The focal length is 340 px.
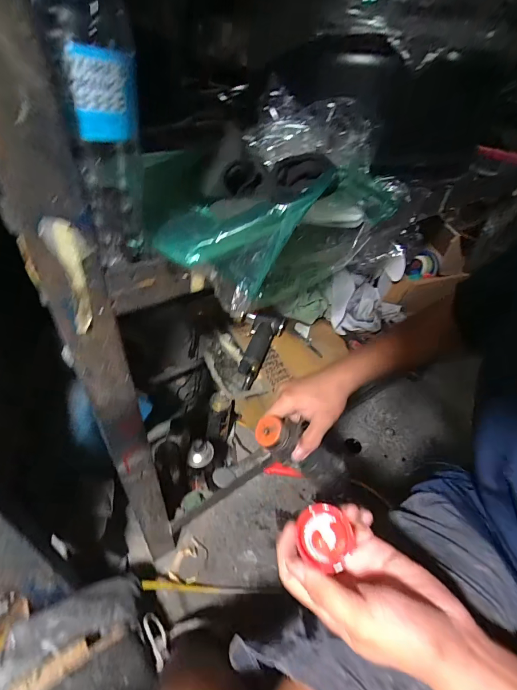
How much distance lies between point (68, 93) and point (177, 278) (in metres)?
0.155

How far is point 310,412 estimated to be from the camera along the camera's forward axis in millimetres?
438

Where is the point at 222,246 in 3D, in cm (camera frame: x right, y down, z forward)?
(-3.1, -8.5, 29.6)

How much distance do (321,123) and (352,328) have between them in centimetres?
42.8

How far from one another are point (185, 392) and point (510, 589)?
85.6 centimetres

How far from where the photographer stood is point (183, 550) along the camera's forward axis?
719 millimetres

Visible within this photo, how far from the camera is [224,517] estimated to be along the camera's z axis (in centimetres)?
78.6

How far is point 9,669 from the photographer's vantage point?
0.421 meters

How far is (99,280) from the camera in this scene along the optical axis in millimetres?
290

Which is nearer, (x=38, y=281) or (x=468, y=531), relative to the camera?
(x=38, y=281)

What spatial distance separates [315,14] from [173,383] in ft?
2.964

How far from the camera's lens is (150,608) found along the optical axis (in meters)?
0.635

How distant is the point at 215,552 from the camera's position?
0.724 meters

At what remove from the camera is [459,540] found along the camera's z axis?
1.157ft

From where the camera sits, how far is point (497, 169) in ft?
2.493

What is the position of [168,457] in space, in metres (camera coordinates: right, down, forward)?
(-0.188, 0.234, 0.712)

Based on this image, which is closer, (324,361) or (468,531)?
(468,531)

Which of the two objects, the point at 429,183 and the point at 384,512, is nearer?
the point at 429,183

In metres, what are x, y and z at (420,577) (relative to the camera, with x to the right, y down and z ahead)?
(0.129, 0.185, 0.273)

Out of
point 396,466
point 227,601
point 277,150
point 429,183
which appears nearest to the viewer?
point 277,150

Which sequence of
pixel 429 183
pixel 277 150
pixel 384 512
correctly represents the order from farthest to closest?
pixel 384 512, pixel 429 183, pixel 277 150

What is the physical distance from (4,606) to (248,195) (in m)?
0.671

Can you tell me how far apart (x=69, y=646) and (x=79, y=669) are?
0.036 meters
